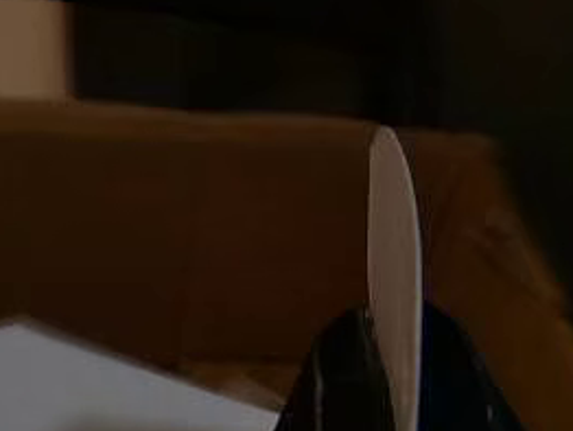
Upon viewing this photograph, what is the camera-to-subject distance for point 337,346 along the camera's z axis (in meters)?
0.090

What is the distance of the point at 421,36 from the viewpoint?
527 millimetres

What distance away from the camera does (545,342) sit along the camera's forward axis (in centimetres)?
33.8

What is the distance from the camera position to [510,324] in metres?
0.363

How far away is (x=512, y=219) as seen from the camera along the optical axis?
37.2 centimetres

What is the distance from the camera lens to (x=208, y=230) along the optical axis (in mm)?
435

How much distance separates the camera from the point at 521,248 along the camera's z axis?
1.187ft

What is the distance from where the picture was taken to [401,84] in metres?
0.517

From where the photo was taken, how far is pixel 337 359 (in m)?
0.087
